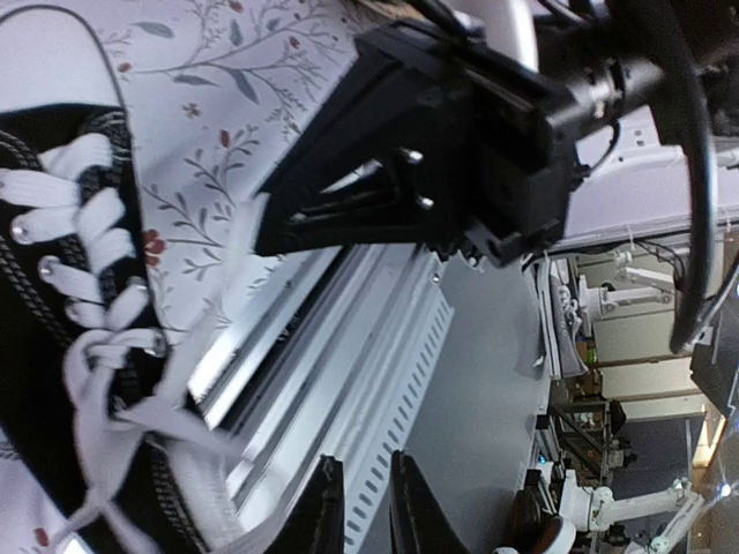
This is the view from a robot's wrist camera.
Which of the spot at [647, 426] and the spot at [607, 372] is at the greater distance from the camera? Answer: the spot at [607, 372]
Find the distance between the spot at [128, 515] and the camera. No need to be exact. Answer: 10 cm
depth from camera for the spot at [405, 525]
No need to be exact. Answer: 7 cm
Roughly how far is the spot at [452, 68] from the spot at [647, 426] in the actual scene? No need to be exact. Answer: 371 cm
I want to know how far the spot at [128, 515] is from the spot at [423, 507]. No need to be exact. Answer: 10 cm
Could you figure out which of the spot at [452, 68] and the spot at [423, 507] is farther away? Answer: the spot at [452, 68]
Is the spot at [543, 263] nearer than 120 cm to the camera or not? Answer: yes
